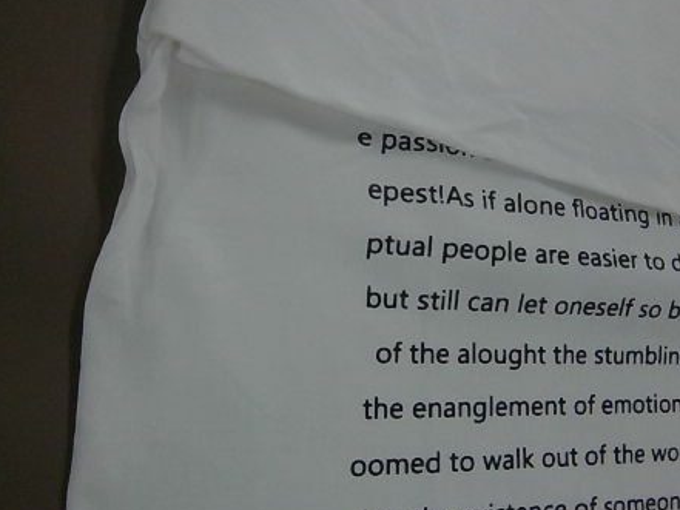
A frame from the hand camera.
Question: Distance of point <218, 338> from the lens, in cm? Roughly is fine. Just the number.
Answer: 27

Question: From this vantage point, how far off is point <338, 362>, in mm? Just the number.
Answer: 283

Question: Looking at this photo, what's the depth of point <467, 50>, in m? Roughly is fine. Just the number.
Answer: 0.31

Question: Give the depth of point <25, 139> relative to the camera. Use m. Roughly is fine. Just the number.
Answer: 0.26

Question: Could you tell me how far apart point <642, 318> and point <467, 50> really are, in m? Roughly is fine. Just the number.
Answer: 0.14

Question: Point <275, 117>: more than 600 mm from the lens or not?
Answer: No

